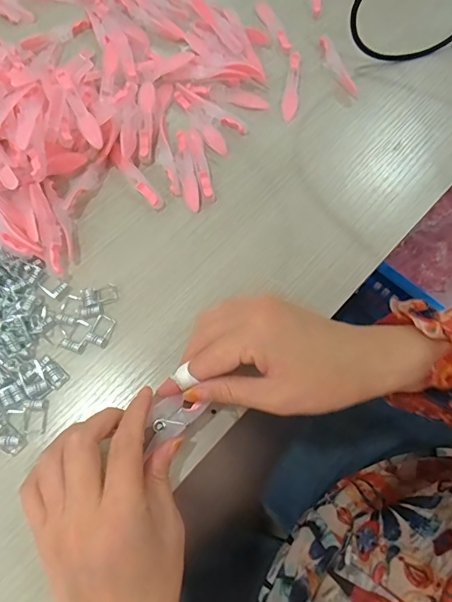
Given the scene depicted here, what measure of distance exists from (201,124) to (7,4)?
25.4 centimetres

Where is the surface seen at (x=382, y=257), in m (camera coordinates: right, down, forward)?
(0.125, -0.035, 0.345)

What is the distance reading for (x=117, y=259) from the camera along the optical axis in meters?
0.345

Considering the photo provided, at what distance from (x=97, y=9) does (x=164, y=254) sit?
0.943 feet

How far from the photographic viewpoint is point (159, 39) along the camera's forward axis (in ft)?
1.403

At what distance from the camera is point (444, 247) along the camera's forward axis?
0.803 metres

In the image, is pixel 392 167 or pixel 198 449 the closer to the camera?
pixel 198 449

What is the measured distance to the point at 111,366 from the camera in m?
0.313

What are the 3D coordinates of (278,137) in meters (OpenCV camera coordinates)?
(0.047, -0.148, 0.387)

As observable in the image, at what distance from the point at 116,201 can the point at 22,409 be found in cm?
17.6

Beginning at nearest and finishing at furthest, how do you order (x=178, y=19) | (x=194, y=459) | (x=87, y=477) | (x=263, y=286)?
1. (x=87, y=477)
2. (x=194, y=459)
3. (x=263, y=286)
4. (x=178, y=19)

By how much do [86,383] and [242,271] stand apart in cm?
14.2

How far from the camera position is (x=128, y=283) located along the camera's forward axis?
13.27 inches

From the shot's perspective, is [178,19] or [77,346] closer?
[77,346]

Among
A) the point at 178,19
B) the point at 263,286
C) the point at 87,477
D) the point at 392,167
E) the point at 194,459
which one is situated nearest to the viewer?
the point at 87,477

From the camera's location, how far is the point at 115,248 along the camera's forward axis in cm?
34.8

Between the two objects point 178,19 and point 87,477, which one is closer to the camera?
point 87,477

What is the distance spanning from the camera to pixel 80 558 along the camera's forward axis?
0.231 metres

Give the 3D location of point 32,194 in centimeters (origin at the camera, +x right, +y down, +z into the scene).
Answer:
(-15.1, -8.4, 33.5)

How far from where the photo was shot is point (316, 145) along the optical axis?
1.247 feet

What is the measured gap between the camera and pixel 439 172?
0.374 meters

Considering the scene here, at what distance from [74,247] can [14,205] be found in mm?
56

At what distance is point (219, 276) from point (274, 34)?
0.896ft
